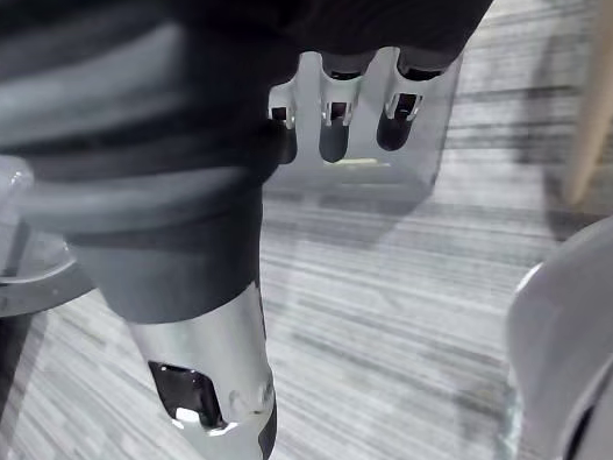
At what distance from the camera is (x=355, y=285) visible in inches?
26.76

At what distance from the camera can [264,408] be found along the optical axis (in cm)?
8.3

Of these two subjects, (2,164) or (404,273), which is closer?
(2,164)

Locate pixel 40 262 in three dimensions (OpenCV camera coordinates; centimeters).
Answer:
(-44.8, 5.5, 57.7)

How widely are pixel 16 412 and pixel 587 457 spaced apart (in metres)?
1.821

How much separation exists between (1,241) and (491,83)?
33.16 inches

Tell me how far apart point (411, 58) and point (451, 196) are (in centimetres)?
56.4

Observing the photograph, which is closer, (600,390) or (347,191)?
(600,390)

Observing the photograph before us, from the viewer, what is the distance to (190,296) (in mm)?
61

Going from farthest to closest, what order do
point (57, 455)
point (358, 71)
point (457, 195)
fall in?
point (57, 455)
point (457, 195)
point (358, 71)

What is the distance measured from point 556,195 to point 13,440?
6.168 feet

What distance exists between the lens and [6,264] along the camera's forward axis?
54.3 centimetres

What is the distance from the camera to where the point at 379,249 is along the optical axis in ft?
2.190

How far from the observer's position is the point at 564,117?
55.2cm

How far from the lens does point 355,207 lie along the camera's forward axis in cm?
71.5

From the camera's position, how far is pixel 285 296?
0.763m

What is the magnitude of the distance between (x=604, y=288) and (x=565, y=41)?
2.086 ft

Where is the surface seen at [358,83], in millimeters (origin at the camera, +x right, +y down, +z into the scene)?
(21, -58, 140)

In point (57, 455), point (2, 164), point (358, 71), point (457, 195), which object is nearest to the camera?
point (358, 71)

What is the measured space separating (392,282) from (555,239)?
251 millimetres

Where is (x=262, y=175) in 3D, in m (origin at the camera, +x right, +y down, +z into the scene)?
(-0.008, -0.009, 0.060)

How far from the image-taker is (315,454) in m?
0.654
